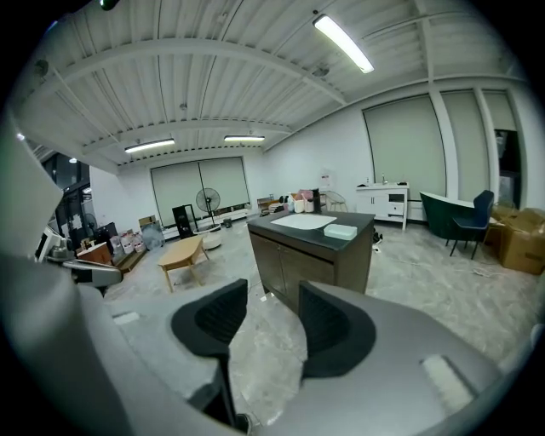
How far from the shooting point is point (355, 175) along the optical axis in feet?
9.005

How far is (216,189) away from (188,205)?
4.061ft

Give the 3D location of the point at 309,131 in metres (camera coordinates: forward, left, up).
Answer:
(3.375, -1.080, 2.630)

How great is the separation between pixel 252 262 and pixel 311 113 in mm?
3983

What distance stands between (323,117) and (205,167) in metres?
4.243

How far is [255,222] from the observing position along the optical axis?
98.2cm

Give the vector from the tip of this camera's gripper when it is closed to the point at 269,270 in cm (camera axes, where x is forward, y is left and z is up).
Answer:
(83.0, 2.5, -34.2)

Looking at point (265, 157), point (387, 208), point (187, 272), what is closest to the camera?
point (187, 272)

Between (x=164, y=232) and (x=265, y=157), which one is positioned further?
(x=265, y=157)

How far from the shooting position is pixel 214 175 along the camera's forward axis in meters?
4.490

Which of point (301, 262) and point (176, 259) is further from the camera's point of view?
point (176, 259)

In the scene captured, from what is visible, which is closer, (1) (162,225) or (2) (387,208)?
(2) (387,208)

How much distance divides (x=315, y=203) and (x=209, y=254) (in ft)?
7.528

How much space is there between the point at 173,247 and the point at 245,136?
10.552 feet

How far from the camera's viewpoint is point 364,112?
212.3 centimetres

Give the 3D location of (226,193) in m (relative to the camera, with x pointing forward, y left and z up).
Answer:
(4.827, 1.837, 0.975)

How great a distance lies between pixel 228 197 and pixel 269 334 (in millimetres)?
4791

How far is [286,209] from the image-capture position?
10.174ft

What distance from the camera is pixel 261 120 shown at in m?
3.026

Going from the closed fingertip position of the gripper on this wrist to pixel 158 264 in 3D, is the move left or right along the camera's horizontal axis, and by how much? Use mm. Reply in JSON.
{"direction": "left", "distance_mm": 1312}

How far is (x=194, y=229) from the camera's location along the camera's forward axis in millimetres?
3965

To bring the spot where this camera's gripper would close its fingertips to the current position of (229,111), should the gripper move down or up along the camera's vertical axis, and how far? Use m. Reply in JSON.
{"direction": "up", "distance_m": 2.420}

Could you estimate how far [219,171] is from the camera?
4571 mm

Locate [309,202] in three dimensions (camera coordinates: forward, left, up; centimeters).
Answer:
(90.3, -25.8, 11.8)

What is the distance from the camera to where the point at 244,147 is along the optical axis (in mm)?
4873

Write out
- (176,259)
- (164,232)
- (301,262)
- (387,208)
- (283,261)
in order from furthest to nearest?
(164,232)
(387,208)
(176,259)
(283,261)
(301,262)

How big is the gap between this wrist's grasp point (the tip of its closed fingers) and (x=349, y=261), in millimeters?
506
